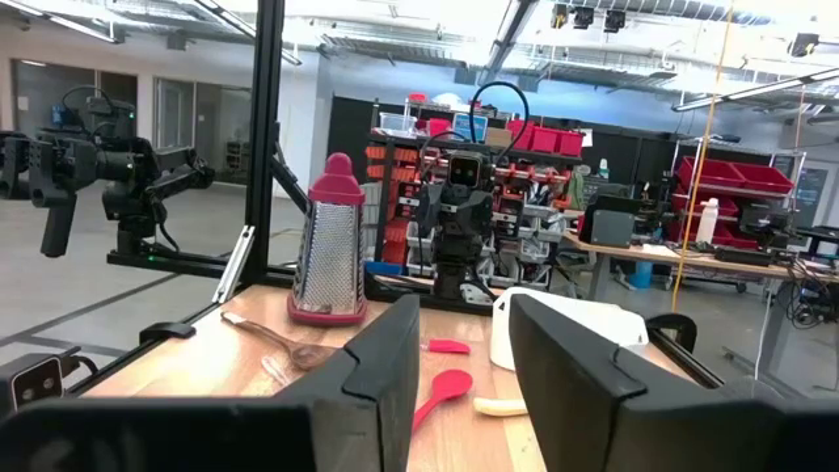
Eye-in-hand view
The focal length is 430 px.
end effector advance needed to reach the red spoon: 32.6 centimetres
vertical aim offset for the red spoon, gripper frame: down by 28.5 centimetres
